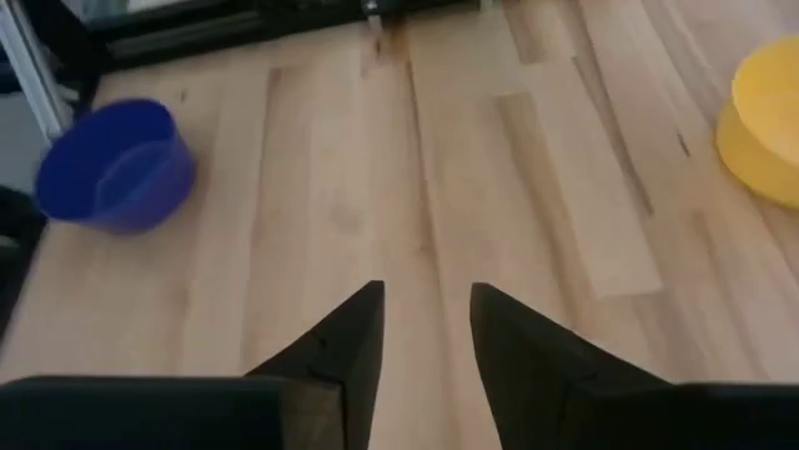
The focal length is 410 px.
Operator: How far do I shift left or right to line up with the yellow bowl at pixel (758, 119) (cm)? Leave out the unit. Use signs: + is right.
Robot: +21.5
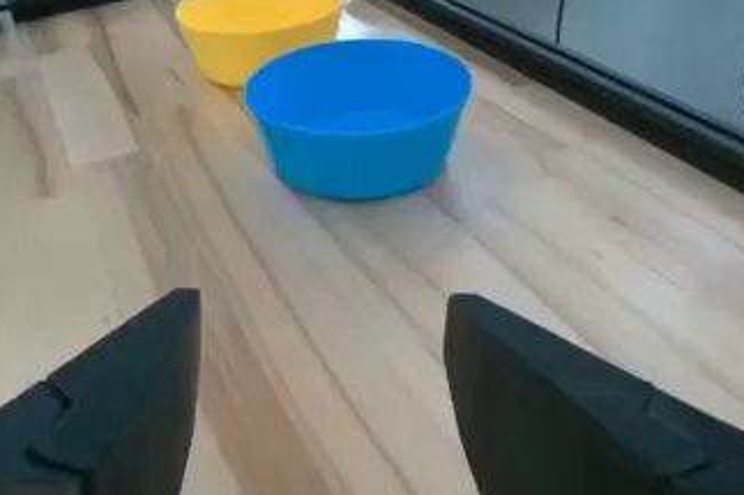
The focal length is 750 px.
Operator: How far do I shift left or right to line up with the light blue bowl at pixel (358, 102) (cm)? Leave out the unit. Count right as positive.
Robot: +4.0
